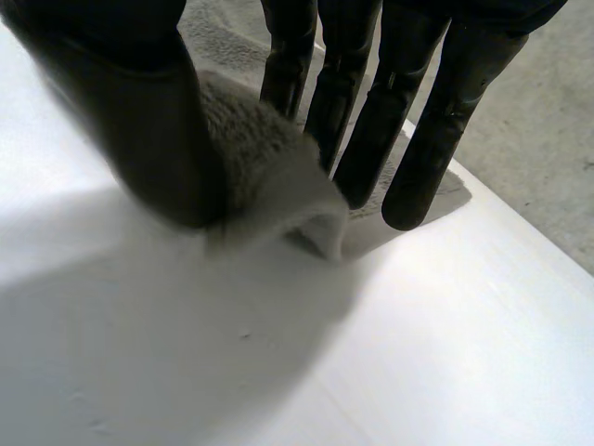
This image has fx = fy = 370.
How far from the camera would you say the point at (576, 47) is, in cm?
Maybe 47.3 centimetres.
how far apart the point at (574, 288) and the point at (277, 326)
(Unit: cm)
Approximately 41.1 centimetres.
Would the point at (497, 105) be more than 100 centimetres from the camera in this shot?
No.
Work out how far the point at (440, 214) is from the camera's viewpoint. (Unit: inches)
16.2 inches, roughly.
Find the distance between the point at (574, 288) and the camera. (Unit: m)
Maybe 0.439 metres.
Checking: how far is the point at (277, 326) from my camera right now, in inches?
That's 8.8 inches.
